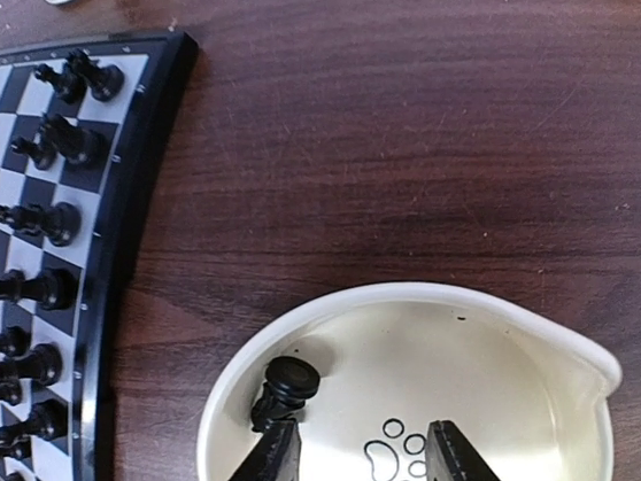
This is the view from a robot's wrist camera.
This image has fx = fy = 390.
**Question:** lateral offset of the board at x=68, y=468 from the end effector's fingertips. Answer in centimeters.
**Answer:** left: 14.1

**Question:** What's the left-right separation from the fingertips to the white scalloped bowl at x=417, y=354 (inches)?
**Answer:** right: 0.7

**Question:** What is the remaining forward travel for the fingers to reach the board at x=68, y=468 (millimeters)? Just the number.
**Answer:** 9

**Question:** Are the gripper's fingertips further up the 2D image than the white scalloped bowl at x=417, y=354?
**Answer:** no

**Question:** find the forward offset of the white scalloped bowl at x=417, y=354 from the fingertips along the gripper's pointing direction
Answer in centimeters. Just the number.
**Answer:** 3.3

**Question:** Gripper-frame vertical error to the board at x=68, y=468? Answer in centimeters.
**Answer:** down: 6.9

